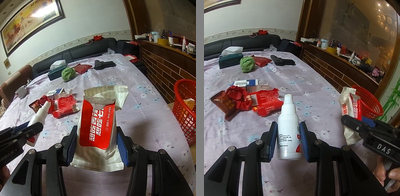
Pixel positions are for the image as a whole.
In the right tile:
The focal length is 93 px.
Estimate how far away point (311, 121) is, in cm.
22.7
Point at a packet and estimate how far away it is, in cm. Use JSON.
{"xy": [350, 109], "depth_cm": 14.4}
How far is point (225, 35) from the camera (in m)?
1.029
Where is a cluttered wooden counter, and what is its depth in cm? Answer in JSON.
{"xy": [349, 60], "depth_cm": 60.0}
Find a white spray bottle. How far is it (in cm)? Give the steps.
Position in the image: (288, 129)
Edges: (277, 127), (299, 126)
Apparent size = √((299 − 277)² + (127 − 126)²) = 22 px
Physical size ≈ 2.6 cm
Distance = focal length × physical size / apparent size = 93 × 2.6 / 22 = 11.0 cm
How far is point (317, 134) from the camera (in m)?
0.201
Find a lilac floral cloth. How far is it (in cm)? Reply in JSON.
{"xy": [312, 84], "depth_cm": 37.0}
